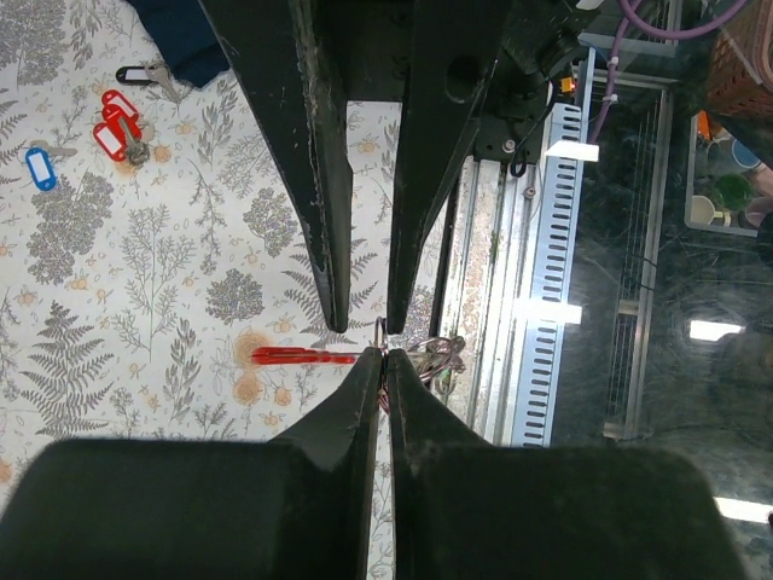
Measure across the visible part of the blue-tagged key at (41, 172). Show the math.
Physical size: about 5.2 cm
Opposite edges: (32, 147), (49, 190)
Apparent size = sqrt((49 - 32)^2 + (190 - 147)^2) = 46 px
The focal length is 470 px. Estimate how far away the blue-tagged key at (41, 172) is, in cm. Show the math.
Depth = focal length * physical size / apparent size = 470 * 5.2 / 46 = 53.1 cm
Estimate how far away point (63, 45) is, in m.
0.523
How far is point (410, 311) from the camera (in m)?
0.498
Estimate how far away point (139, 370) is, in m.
0.494
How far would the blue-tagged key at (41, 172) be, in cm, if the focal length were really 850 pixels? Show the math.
Depth = focal length * physical size / apparent size = 850 * 5.2 / 46 = 96.1 cm
